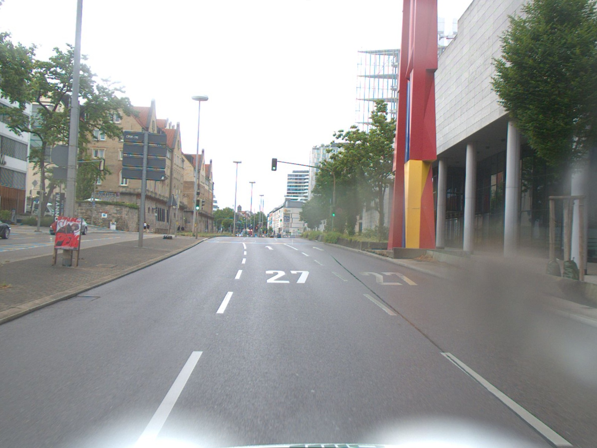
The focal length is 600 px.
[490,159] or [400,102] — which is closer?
[400,102]

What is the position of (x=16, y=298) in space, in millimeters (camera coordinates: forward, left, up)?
(10729, 4987, -1251)

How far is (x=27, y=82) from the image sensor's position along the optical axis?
3266cm

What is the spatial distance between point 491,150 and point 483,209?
518 cm

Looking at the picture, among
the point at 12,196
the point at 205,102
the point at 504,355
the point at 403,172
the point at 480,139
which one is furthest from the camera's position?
the point at 12,196

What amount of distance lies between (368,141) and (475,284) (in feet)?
88.7

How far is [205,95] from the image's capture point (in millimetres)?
53223

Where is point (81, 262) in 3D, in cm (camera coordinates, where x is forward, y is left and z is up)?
(1725, 619, -103)

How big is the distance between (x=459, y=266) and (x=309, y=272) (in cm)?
540

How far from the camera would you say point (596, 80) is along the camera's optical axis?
13.7 meters

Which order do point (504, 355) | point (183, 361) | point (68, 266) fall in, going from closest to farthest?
point (183, 361) < point (504, 355) < point (68, 266)

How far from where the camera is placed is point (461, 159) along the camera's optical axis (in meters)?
47.5

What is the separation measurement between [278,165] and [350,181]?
29.8 feet

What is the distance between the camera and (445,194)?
46.3 metres

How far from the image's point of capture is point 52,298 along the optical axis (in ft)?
36.0

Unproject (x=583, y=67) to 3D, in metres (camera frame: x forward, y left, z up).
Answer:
(13.61, -6.47, 3.38)

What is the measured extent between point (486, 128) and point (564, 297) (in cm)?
2389

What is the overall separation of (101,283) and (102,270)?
279cm

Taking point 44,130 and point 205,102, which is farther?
point 44,130

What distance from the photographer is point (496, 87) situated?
1541 cm

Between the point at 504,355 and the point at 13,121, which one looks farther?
the point at 13,121

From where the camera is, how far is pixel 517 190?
103ft

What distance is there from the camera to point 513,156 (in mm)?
31400
